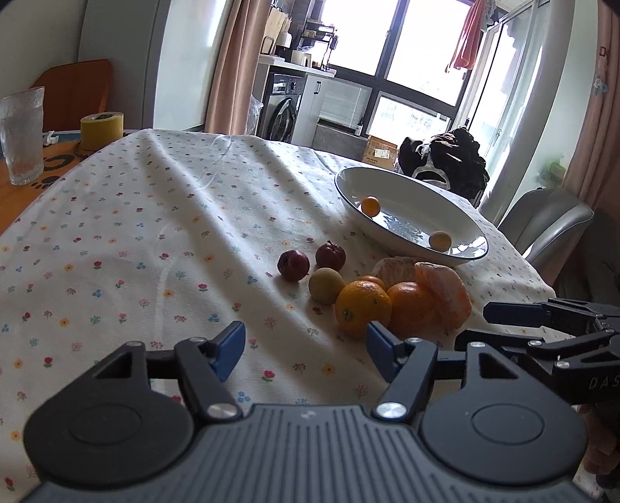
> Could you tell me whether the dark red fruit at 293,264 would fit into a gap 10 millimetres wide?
Nope
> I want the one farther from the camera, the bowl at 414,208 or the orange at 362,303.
The bowl
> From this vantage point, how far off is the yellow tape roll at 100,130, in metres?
About 0.337 metres
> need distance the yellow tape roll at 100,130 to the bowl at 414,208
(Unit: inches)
About 19.8 inches
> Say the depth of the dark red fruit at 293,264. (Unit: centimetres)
About 21.7 centimetres
